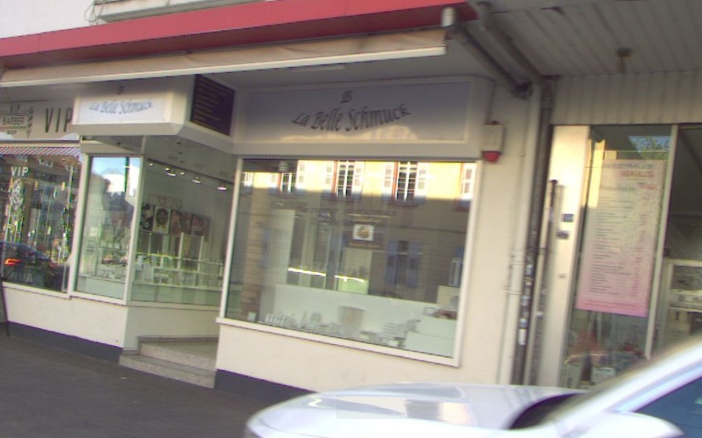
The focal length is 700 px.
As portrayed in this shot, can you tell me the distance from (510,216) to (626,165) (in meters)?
1.58

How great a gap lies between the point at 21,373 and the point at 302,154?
3941 millimetres

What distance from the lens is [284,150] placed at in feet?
25.1

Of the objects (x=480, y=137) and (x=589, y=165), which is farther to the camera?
(x=480, y=137)

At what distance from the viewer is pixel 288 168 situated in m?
7.92

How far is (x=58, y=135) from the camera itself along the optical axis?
10.0 m

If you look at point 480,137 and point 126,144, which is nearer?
point 480,137

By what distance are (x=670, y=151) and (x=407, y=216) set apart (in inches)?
195

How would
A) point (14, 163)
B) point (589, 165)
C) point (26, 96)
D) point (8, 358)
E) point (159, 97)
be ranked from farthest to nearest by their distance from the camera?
1. point (14, 163)
2. point (26, 96)
3. point (8, 358)
4. point (159, 97)
5. point (589, 165)

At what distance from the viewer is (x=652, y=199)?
573 centimetres

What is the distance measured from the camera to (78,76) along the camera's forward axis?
7.83 meters

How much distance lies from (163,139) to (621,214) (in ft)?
15.4

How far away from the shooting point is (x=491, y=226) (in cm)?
644

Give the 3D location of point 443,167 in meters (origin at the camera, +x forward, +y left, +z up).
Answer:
(6.99, -0.92, 0.48)

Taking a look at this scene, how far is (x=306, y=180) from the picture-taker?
919 centimetres

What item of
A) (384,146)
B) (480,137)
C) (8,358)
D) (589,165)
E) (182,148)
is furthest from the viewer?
(8,358)

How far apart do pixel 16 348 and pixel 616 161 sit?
7918 mm

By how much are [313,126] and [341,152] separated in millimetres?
443

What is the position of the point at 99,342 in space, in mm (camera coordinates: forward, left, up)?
(9212, 3327, -1577)

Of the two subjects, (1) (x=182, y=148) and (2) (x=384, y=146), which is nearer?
(2) (x=384, y=146)

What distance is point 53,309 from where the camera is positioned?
32.3 ft

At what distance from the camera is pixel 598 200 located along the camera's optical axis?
5982 millimetres

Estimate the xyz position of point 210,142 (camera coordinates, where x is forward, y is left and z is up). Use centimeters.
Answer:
(777, 152, 78)
